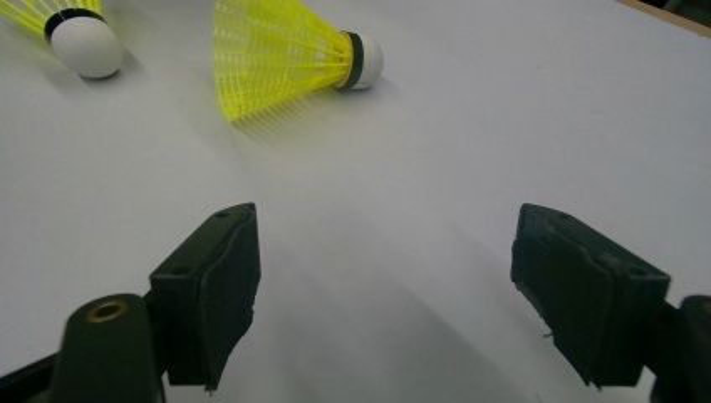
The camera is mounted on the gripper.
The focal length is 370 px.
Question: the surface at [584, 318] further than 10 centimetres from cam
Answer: no

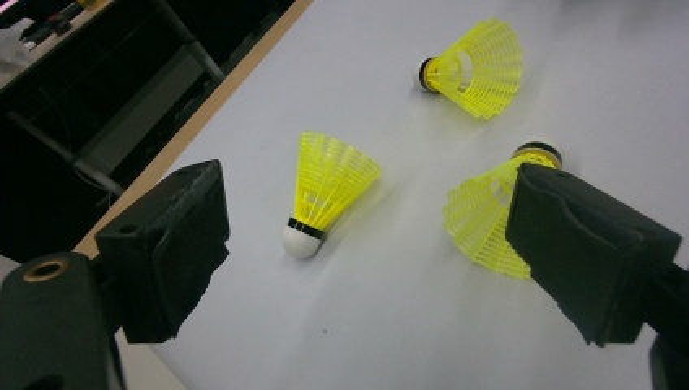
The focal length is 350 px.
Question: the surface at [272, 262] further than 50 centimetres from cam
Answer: no

